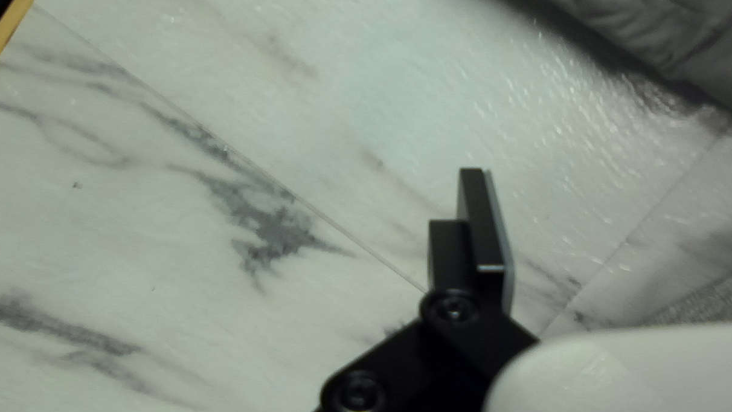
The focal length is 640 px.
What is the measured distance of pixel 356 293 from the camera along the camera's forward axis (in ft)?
1.140

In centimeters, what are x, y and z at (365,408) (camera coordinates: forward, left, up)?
(9.3, 0.0, -2.9)

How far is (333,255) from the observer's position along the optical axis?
341 millimetres

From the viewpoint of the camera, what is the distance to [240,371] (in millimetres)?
361

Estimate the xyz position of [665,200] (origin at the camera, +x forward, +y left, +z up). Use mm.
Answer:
(332, -160, 3)

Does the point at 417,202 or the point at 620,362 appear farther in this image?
the point at 417,202

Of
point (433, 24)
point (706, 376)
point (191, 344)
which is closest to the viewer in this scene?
point (706, 376)

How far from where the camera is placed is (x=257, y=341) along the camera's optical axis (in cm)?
35.6

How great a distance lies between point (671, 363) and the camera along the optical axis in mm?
72

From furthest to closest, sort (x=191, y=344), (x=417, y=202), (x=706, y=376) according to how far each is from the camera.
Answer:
(x=191, y=344)
(x=417, y=202)
(x=706, y=376)

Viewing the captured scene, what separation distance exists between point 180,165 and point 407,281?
13.2cm

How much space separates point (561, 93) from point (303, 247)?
0.155 m

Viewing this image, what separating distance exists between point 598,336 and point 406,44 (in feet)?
0.825

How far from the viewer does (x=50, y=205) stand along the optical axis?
33.3 centimetres

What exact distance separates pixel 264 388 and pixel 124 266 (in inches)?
3.97

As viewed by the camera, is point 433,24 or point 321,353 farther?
point 321,353

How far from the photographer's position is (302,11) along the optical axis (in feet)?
0.998

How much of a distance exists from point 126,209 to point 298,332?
0.110 meters

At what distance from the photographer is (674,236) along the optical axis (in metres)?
0.338

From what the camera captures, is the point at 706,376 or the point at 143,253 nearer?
the point at 706,376

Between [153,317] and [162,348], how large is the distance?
0.062 feet

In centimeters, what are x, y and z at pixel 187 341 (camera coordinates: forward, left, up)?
(35.6, 9.6, -7.3)

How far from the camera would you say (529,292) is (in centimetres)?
34.7
